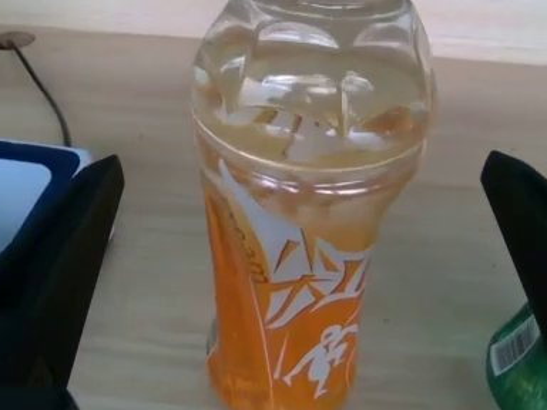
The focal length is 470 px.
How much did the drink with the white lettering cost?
I can't tell its price from the photo.
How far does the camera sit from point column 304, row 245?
125 millimetres
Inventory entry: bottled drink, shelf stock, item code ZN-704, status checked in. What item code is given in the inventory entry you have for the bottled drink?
ZN-704
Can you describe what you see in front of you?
A clear plastic bottle with an orange label and white lettering stands on a light wood-look surface between my two dark gripper fingers. Part of a green object with a barcode shows at the right edge, and a blue and white object is partly visible at the left. A dark cable runs down from the upper left.
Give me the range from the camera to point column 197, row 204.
341 millimetres
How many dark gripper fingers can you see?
I can see two dark gripper fingers.
